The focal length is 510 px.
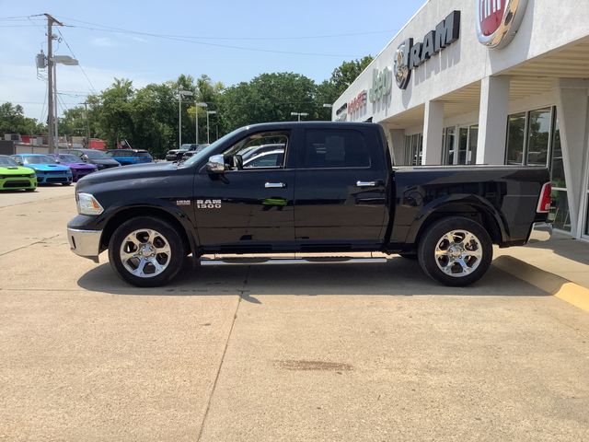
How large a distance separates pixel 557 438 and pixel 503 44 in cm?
691

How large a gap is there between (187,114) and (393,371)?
79.0m

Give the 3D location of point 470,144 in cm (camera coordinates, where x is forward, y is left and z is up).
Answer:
(1650, -568, 248)

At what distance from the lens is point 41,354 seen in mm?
4242

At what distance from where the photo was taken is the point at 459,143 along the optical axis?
17.8 m

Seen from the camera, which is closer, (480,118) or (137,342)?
(137,342)

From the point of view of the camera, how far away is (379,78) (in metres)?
19.2

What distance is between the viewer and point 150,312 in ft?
17.5

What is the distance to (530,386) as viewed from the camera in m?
3.76

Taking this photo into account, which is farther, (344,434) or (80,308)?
(80,308)

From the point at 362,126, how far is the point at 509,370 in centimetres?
345

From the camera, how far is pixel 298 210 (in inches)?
243

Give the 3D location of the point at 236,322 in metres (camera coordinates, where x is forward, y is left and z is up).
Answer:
(5.05, 0.57, -1.00)

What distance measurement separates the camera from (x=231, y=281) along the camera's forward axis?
6.67 metres

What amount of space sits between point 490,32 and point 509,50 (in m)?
0.54

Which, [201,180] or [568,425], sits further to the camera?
[201,180]

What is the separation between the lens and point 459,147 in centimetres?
1773

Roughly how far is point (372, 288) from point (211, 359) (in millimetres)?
2745

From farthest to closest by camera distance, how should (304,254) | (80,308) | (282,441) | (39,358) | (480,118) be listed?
(480,118)
(304,254)
(80,308)
(39,358)
(282,441)

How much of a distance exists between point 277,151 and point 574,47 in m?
4.20

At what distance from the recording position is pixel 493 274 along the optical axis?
7.13m

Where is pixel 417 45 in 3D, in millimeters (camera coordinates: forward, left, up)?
(13383, -3210, 4580)

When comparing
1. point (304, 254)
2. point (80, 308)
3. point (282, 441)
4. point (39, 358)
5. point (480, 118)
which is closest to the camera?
point (282, 441)
